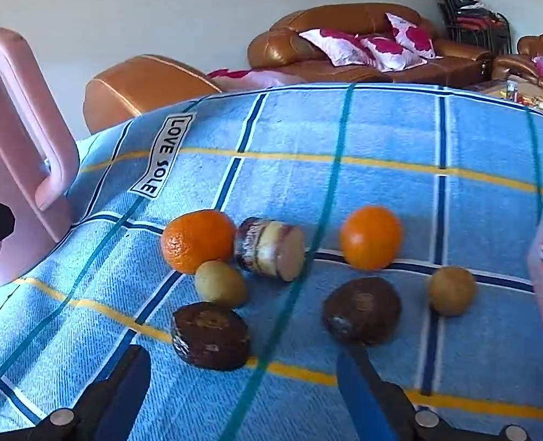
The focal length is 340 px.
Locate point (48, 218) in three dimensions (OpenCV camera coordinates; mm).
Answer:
(-210, -8, 267)

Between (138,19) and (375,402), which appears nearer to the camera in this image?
(375,402)

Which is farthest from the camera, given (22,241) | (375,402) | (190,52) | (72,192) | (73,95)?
(190,52)

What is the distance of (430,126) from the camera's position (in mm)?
231

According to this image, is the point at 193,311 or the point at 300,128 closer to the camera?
the point at 193,311

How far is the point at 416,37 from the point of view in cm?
238.1

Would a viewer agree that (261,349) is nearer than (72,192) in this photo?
Yes

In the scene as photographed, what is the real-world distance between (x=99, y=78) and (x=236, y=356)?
1263 mm

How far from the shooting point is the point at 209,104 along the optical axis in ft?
1.03

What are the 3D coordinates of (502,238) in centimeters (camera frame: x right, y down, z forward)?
(15.3, 0.6, 18.3)

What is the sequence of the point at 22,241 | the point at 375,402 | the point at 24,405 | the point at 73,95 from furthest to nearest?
1. the point at 73,95
2. the point at 22,241
3. the point at 24,405
4. the point at 375,402

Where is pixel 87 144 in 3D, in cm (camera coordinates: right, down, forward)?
(-24.3, -11.0, 39.4)

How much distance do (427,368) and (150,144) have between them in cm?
29.7

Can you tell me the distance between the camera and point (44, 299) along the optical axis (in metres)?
0.20

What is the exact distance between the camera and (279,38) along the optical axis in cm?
212.0

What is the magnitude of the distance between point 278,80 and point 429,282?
131.5cm

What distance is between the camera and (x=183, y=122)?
1.014 feet

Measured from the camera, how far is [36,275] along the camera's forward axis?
23.0cm

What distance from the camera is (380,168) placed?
232 mm

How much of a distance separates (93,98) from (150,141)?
120.4 cm

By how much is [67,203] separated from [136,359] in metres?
0.28

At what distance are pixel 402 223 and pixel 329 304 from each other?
0.294 feet

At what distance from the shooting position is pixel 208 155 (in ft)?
0.90
